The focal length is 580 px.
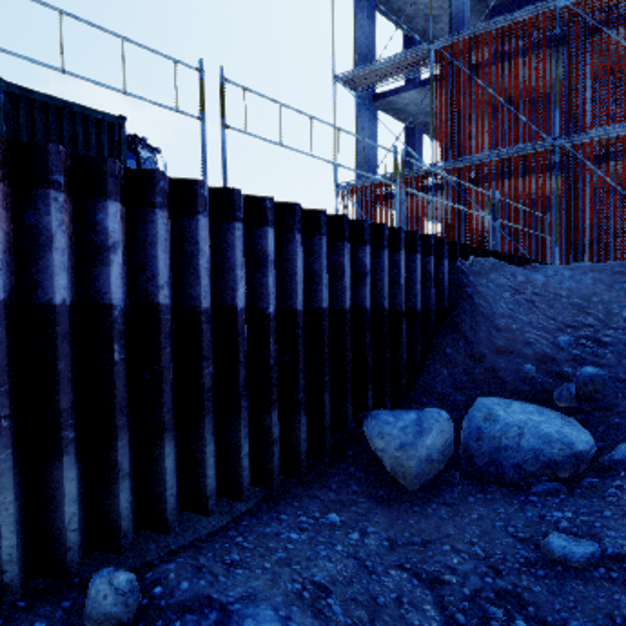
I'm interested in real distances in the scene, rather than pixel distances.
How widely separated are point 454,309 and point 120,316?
6259 mm

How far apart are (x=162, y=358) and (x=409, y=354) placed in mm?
4895

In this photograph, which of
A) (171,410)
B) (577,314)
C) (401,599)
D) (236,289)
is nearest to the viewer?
(401,599)

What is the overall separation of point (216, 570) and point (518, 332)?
21.9ft

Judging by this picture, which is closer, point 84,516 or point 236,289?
point 84,516

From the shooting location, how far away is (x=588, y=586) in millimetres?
4883

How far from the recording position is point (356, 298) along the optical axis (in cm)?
807

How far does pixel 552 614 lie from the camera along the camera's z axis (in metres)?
4.67

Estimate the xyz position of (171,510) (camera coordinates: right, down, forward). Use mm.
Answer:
(-1336, 1884, 5305)

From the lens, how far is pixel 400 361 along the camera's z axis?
349 inches

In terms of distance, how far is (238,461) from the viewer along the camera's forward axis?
19.9ft

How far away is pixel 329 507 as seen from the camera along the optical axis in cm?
613

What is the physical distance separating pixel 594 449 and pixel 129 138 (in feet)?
43.5

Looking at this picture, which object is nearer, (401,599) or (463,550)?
(401,599)

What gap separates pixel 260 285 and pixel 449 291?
4.75 meters

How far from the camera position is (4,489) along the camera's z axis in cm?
413

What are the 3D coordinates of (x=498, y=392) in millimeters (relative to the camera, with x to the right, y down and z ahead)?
(2754, 1233, 8632)

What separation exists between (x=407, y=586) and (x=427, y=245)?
5.96m

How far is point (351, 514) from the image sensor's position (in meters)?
6.00

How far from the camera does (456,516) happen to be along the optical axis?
19.7 ft

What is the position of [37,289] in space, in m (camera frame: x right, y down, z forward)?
(-2.15, -0.16, 4.51)

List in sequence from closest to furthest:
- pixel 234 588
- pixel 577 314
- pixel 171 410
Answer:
pixel 234 588 → pixel 171 410 → pixel 577 314

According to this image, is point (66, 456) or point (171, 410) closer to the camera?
point (66, 456)
